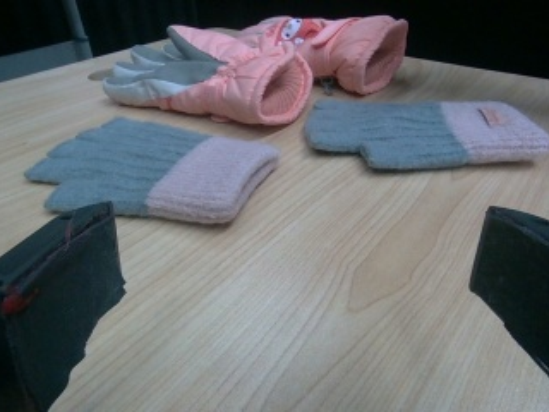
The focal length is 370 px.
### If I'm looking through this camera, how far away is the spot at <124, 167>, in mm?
235 mm

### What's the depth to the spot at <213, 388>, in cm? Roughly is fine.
13 cm

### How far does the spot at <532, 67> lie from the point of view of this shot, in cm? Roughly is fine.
43 cm

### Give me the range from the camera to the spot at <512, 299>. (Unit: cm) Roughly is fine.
8 cm

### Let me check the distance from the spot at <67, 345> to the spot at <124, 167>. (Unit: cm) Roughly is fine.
18 cm

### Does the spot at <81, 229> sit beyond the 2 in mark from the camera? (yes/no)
yes

